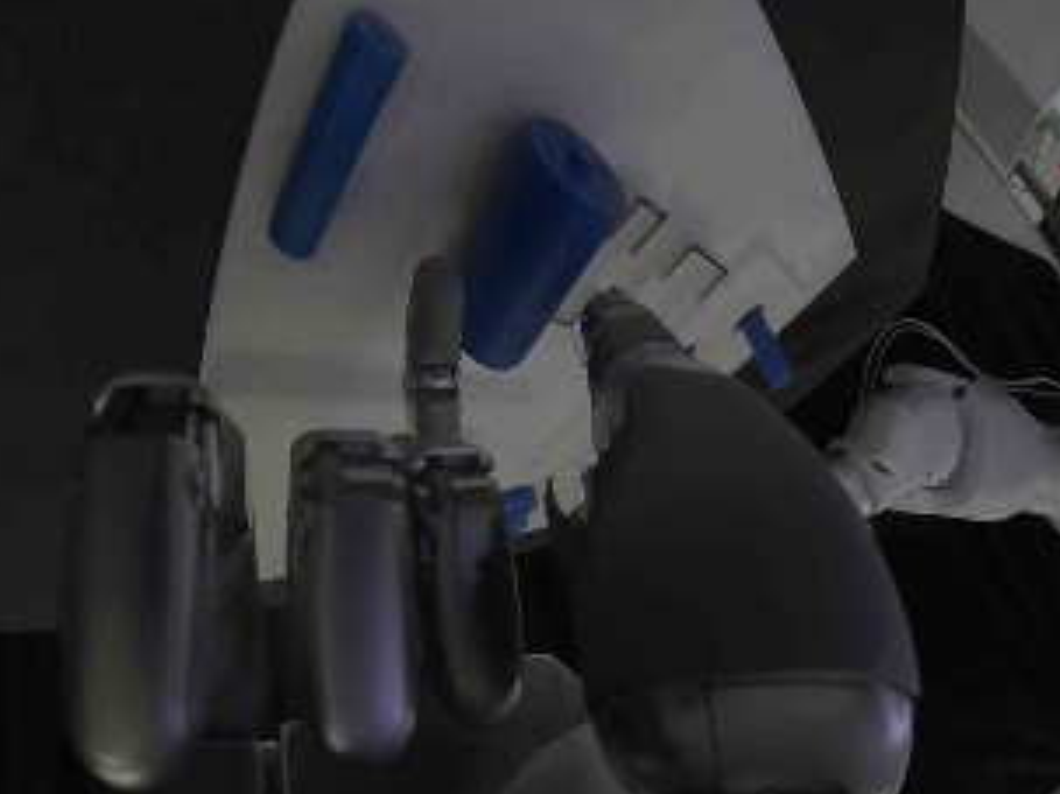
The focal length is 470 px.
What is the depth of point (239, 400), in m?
0.149
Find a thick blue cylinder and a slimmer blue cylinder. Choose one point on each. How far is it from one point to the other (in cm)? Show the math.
Thick blue cylinder: pixel (533, 243), depth: about 11.4 cm
Slimmer blue cylinder: pixel (337, 131), depth: about 8.5 cm
Offset across the image: about 4.2 cm
Depth offset = 11.4 - 8.5 = 2.9 cm
Distance = sqrt(offset across the image^2 + depth offset^2) = sqrt(4.2^2 + 2.9^2) = 5.1 cm
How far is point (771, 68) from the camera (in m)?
0.136
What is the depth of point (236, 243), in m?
0.107
